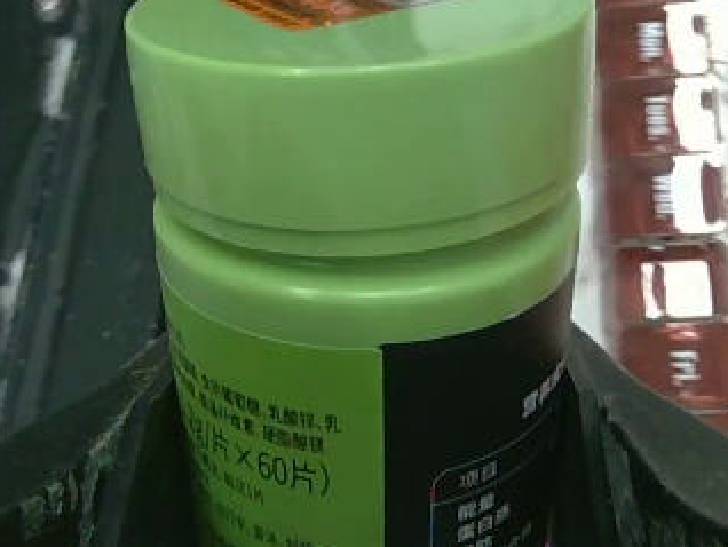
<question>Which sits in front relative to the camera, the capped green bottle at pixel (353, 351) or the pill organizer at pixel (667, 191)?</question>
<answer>capped green bottle</answer>
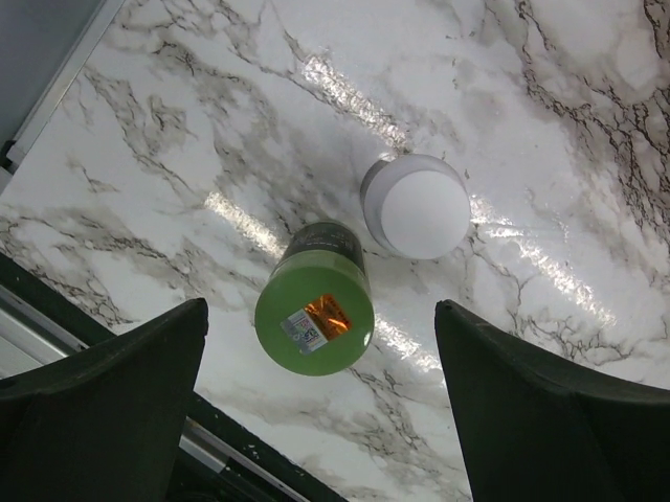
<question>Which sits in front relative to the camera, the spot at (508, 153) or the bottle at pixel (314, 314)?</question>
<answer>bottle at pixel (314, 314)</answer>
